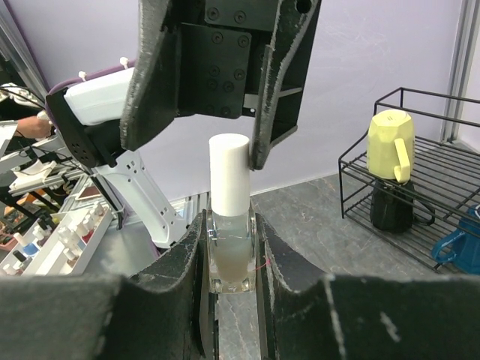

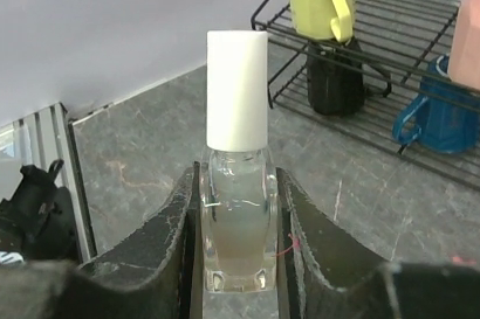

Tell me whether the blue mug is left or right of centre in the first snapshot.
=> right
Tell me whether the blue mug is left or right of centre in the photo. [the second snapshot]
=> right
